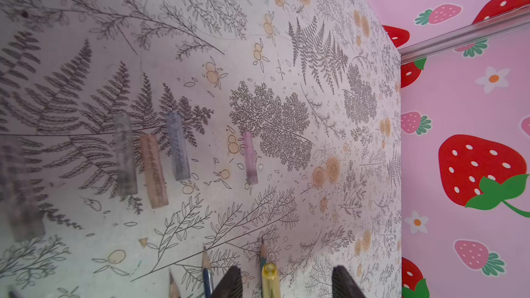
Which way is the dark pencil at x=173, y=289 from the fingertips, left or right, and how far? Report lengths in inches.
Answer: Roughly 3.2 inches left.
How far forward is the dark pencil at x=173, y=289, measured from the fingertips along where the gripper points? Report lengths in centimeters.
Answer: Around 2.9 centimeters to go.
